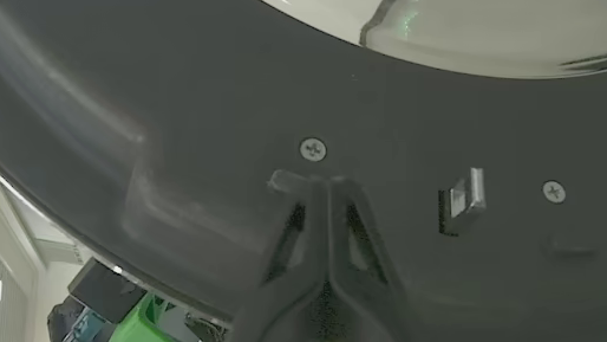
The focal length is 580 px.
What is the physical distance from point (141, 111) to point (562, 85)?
103 mm

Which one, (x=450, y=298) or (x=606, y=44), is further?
(x=606, y=44)

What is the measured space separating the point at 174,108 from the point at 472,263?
71 mm

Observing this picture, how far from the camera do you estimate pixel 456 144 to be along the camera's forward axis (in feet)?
0.438

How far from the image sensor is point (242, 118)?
126 mm

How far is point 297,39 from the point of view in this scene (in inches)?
5.35

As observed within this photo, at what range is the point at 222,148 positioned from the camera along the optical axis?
0.406 feet

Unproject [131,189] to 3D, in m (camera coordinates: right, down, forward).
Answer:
(-0.036, 0.004, 0.124)

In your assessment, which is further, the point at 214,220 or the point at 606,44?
the point at 606,44

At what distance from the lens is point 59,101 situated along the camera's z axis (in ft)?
0.408

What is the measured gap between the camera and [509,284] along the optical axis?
0.415 feet

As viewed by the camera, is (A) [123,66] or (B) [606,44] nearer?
(A) [123,66]

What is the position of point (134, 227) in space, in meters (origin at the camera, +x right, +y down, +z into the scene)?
(-0.035, 0.011, 0.122)

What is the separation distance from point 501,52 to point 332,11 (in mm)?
45

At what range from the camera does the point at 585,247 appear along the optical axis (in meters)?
0.132

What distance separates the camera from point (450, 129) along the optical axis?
0.442ft

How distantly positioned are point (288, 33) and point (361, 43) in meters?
0.018
